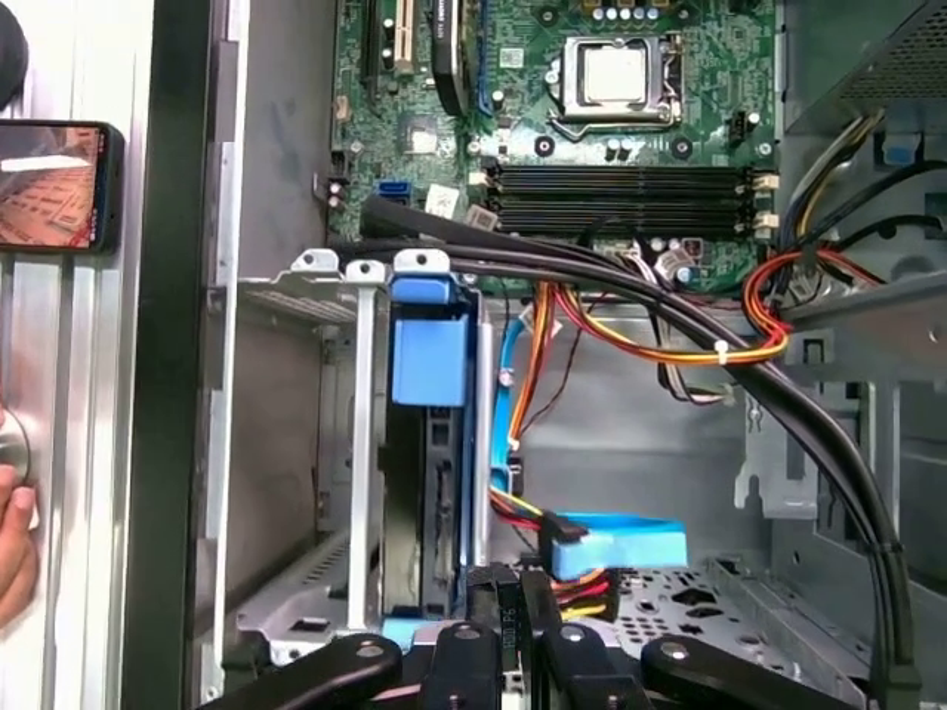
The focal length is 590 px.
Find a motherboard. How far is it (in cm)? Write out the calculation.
Location: (610, 124)
Edges: (333, 147), (776, 147)
Apparent span = 776 - 333 = 443 px
Physical span ≈ 24.2 cm
Distance from the camera = focal length * physical span / apparent span = 590 * 24.2 / 443 = 32.2 cm
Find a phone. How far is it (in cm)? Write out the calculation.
Location: (61, 166)
Edges: (62, 122), (62, 252)
Apparent span = 252 - 122 = 130 px
Physical span ≈ 7.8 cm
Distance from the camera = focal length * physical span / apparent span = 590 * 7.8 / 130 = 35.4 cm
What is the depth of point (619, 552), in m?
0.16
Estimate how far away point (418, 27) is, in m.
0.33
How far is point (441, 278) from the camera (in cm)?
18.3
